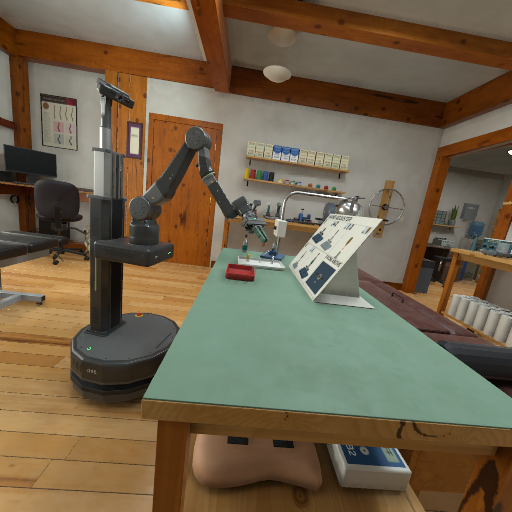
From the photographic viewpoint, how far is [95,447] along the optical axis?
1.002 m

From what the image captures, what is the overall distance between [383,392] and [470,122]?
4278mm

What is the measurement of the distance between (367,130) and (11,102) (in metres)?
4.926

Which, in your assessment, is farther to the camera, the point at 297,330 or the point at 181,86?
the point at 181,86

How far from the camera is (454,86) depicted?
307.0 cm

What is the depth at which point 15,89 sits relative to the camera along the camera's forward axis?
10.621ft

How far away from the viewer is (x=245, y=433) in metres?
0.353

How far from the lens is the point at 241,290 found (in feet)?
2.411

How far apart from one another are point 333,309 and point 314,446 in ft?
1.116

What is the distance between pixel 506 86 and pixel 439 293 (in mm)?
2987

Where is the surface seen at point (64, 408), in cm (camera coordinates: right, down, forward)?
(-90.9, 72.4, 115.4)

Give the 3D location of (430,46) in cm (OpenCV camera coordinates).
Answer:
(163.4, -196.2, 227.7)

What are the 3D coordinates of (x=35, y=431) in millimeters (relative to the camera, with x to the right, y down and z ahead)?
(-936, 745, 1032)

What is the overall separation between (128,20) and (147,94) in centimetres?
76.8

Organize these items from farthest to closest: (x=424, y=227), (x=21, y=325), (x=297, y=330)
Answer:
1. (x=424, y=227)
2. (x=21, y=325)
3. (x=297, y=330)

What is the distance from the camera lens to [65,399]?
1202 mm

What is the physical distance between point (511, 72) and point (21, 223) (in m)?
6.473

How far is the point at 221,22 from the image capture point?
218.7cm

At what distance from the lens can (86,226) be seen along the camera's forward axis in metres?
3.804

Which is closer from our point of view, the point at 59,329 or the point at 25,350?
the point at 25,350

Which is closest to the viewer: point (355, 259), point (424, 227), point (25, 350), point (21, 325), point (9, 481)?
point (355, 259)

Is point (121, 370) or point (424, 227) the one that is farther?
point (424, 227)

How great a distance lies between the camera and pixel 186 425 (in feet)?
1.060
